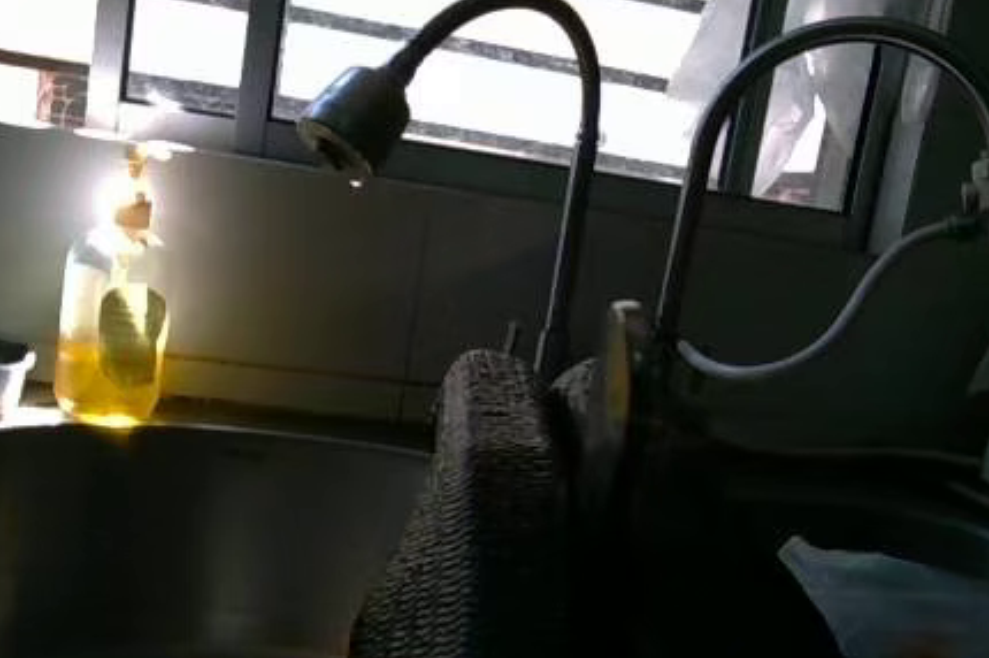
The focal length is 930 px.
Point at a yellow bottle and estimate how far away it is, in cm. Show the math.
Location: (116, 311)
Edges: (104, 424), (128, 154)
Span in pixels = √((128 − 104)² + (424 − 154)²) = 271 px
Physical span ≈ 19.5 cm
Depth = focal length × physical span / span in pixels = 930 × 19.5 / 271 = 66.9 cm
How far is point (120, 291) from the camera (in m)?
0.62
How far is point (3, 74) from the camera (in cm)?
82.5
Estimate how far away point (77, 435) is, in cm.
62.8
